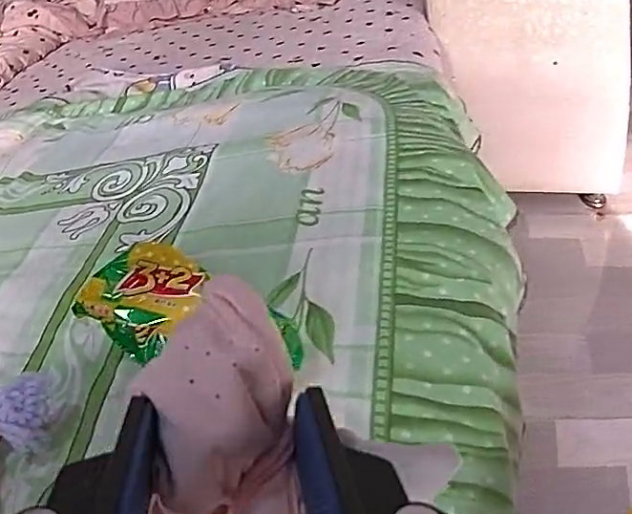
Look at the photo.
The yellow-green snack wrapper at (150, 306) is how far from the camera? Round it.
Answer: Looks like 0.42 meters.
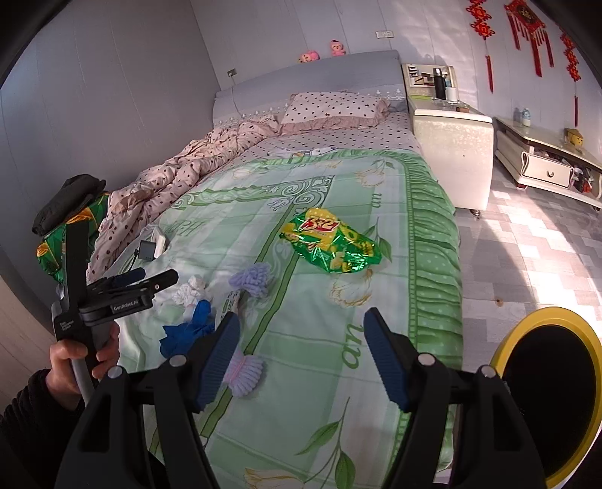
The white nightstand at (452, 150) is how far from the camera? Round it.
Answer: Looks like 0.92 meters.
